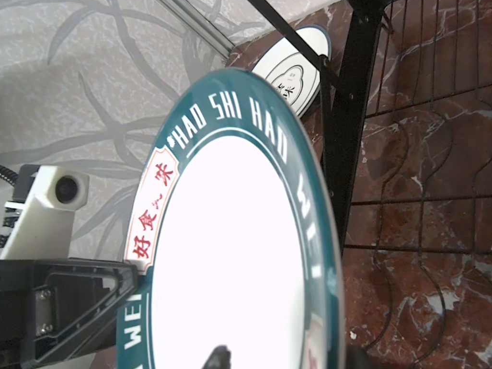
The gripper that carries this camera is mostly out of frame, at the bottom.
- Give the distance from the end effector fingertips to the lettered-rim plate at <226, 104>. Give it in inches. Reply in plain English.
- 4.3 inches, roughly.
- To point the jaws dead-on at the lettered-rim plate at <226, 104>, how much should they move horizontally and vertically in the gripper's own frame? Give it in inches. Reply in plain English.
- The gripper should go 1.2 inches to the left and 1.8 inches up.
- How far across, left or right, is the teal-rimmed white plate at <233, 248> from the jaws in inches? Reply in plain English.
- 1.0 inches to the left or so.
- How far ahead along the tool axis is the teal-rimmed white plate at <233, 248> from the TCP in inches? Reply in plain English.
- Approximately 2.4 inches.
